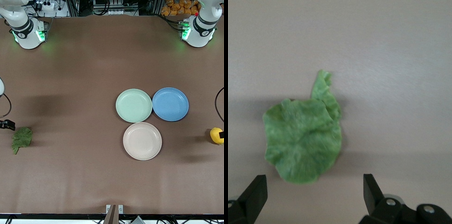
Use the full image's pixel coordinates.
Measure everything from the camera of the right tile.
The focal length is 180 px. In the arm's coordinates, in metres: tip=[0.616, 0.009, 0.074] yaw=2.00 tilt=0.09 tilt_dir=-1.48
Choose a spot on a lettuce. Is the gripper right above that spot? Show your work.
Lettuce: at (302, 143)
Spot straight below the gripper: (323, 153)
Error right in the picture ≈ -0.027 m
Error up in the picture ≈ 0.013 m
Picture right, in the arm's axes = (cos(yaw), sin(yaw)) = (cos(2.00), sin(2.00)) = (-0.416, 0.909)
Picture up, in the arm's axes = (-sin(yaw), cos(yaw)) = (-0.909, -0.416)
Move = error right × picture right + error up × picture up = -0.027 × (-0.416, 0.909) + 0.013 × (-0.909, -0.416) = (-0.001, -0.030) m
Target = tip + move = (0.616, 0.009) + (-0.001, -0.030) = (0.615, -0.021) m
Length of the move = √((-0.001)² + (-0.030)²) = 0.030 m
Lined up (within 0.02 m)? 0.030 ≥ 0.02, so no
